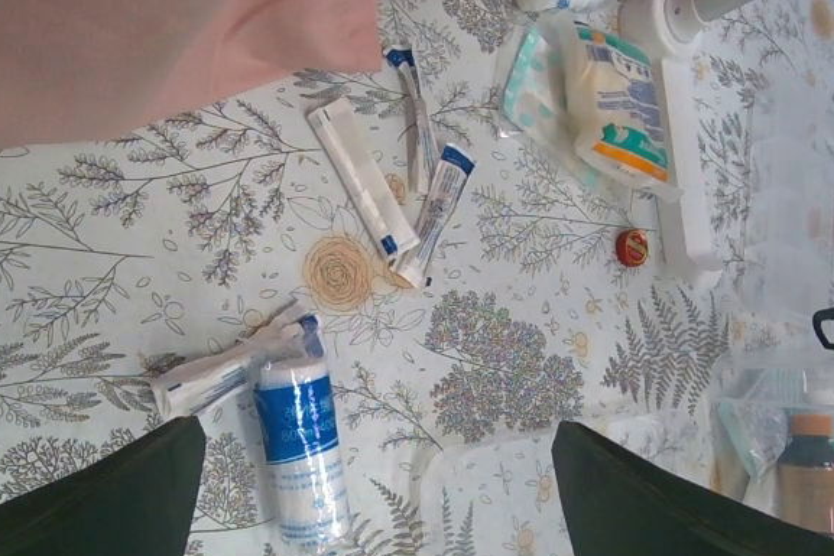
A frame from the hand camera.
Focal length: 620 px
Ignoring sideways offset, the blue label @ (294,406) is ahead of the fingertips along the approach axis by 0.074 metres.
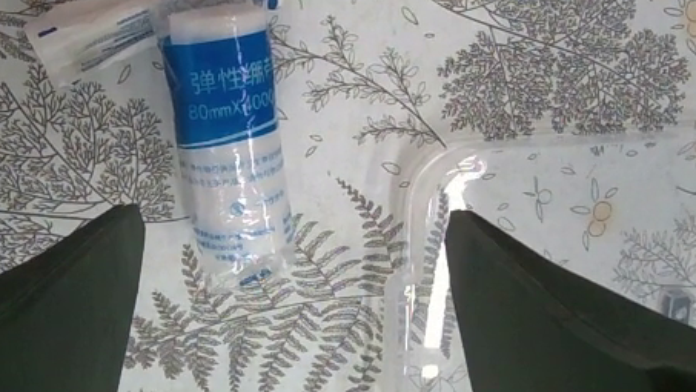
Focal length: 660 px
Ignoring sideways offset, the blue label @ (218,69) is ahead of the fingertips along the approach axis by 0.063 metres.
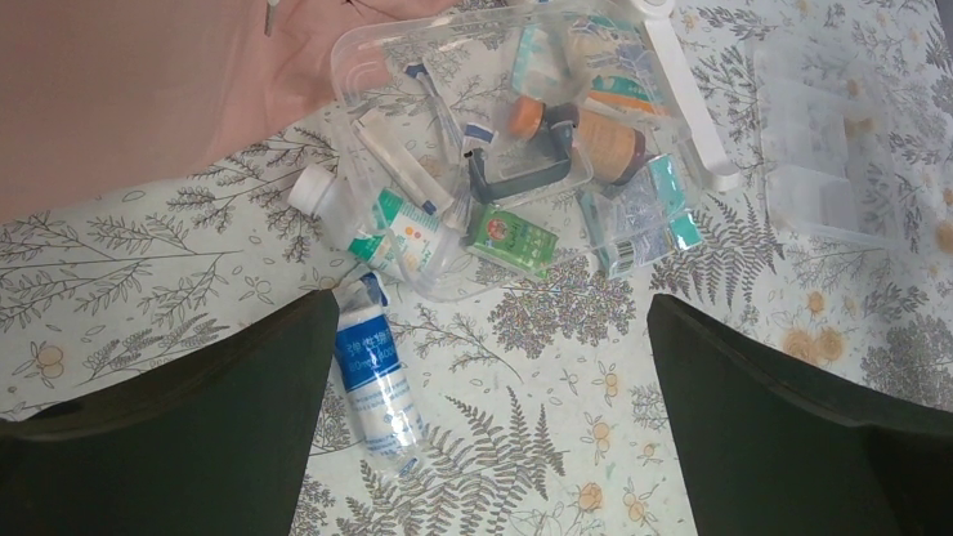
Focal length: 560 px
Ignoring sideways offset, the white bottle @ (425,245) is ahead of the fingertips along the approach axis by 0.122 metres.
